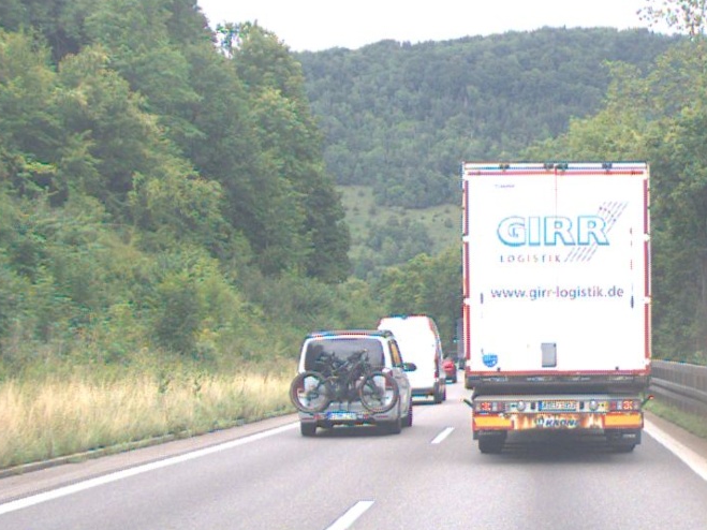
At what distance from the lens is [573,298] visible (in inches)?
895

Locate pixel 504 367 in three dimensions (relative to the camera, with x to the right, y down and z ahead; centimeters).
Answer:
(199, 128, 2281)

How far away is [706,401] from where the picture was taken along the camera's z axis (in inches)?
1249

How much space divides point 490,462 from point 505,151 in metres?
4.18

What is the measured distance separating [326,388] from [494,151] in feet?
30.9

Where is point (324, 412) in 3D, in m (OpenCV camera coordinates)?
(-0.52, 2.56, 31.74)

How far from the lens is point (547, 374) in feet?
74.7

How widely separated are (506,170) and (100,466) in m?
6.90

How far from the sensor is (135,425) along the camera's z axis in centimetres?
3019

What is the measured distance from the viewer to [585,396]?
26215 millimetres

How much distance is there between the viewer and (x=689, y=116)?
6707 cm

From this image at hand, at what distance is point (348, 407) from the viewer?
31.7 m

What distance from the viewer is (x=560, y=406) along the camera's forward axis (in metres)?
23.1

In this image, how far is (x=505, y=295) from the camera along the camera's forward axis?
2281cm

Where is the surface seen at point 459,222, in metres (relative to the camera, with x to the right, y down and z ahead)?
(1.40, -0.53, 22.88)
